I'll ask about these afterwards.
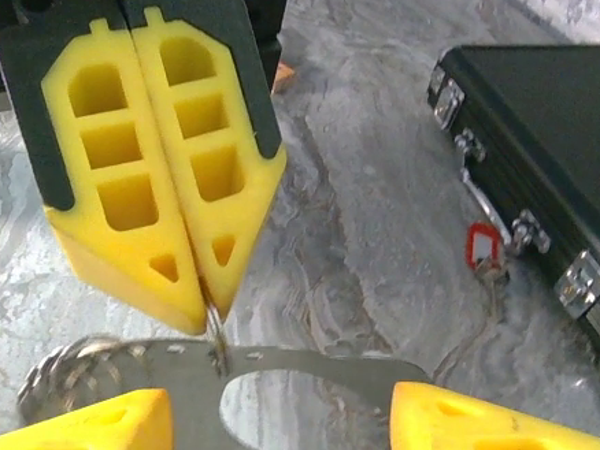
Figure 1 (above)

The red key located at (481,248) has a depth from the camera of 40.4 cm.
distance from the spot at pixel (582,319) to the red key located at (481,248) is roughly 8.4 cm
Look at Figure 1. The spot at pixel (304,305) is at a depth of 35.4 cm.
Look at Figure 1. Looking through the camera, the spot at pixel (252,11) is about 15.1 cm away.
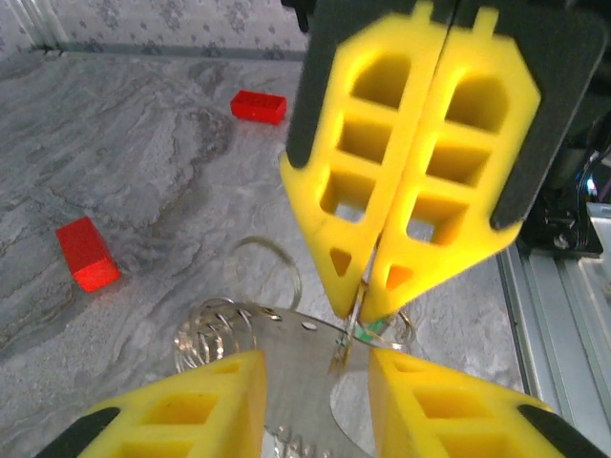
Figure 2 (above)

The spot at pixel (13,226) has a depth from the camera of 37.1 cm.
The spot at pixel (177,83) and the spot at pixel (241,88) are 9.7 cm apart.
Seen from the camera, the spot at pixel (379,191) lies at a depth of 7.6 cm.
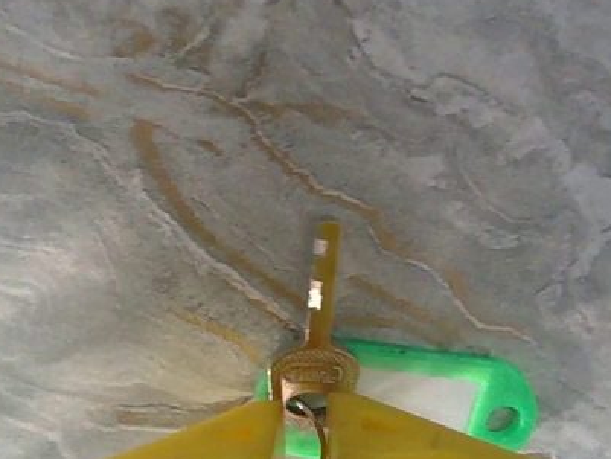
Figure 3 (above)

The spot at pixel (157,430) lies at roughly 10.2 cm from the camera.
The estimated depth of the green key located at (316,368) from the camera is 9.7 cm.
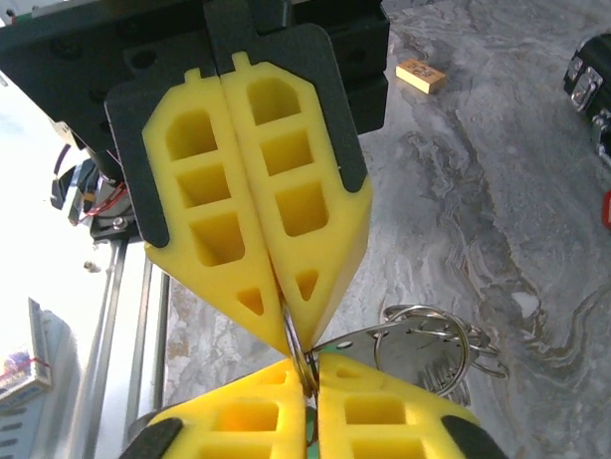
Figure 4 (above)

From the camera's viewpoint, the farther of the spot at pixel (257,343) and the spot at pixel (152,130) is the spot at pixel (257,343).
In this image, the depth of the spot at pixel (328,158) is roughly 8.6 cm.
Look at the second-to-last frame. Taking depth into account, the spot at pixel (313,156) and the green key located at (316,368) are 3.5 cm apart.
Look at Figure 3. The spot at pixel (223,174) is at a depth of 8.6 cm.
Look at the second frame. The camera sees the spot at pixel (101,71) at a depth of 57.4 cm.
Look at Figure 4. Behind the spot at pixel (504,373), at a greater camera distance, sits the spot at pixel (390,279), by 5.9 cm.
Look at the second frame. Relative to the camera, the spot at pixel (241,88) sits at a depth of 53.1 cm.
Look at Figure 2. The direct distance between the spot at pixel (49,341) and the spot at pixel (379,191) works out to 32.4 cm.
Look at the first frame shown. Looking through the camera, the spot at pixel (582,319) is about 34.9 cm away.
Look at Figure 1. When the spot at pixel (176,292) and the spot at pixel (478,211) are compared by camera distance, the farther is the spot at pixel (478,211).
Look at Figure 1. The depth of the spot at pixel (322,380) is 31.8 cm.
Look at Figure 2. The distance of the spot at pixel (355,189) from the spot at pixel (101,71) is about 63.7 cm.
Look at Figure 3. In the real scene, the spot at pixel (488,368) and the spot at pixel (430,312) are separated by 1.5 cm, point to point.
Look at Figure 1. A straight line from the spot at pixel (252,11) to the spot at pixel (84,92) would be 6.3 cm long.
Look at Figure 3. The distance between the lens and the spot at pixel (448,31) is 8.0 cm.
